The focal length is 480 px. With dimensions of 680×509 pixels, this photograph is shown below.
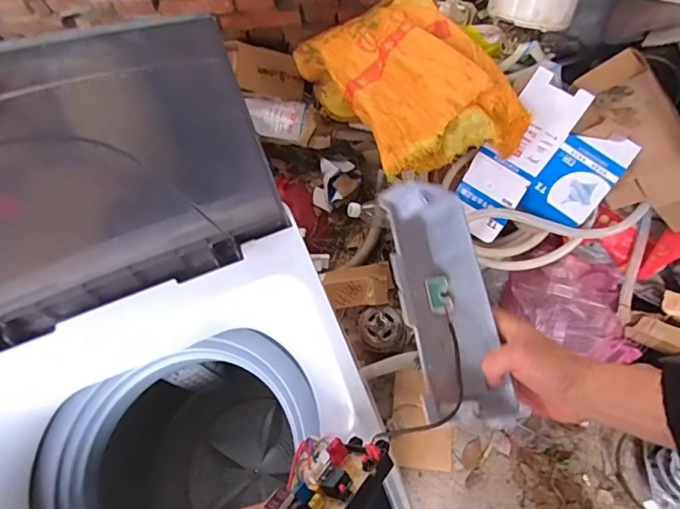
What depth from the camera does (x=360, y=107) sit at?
1121 millimetres

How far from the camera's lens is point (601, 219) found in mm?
1053

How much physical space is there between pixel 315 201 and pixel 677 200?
0.847 metres

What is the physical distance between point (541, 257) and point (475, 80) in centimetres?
42.1

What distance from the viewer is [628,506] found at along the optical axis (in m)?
1.036

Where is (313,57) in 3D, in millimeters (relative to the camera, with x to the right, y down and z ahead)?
(-69, -517, 1262)

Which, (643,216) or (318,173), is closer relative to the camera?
(643,216)

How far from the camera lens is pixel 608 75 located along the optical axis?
3.416ft

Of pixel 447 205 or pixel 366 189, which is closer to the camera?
pixel 447 205

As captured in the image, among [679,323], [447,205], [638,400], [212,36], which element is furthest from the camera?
[679,323]

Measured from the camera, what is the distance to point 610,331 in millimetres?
1064

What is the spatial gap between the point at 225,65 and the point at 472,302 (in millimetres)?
334

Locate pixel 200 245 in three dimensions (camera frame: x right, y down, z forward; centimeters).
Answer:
(-15.9, -1.1, 55.0)

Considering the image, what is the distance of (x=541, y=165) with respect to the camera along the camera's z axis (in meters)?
1.056

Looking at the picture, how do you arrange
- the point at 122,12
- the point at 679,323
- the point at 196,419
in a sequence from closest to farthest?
the point at 196,419, the point at 679,323, the point at 122,12

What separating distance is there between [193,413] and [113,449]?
0.142 metres

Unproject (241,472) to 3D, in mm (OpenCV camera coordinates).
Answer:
(-182, 405, 891)

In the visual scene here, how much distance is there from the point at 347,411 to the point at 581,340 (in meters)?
0.778

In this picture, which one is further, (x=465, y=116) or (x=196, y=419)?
(x=465, y=116)

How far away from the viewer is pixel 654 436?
38.9 centimetres

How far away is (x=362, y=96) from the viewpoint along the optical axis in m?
1.113

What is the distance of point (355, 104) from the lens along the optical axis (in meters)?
1.139

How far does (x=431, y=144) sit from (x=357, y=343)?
0.513 metres
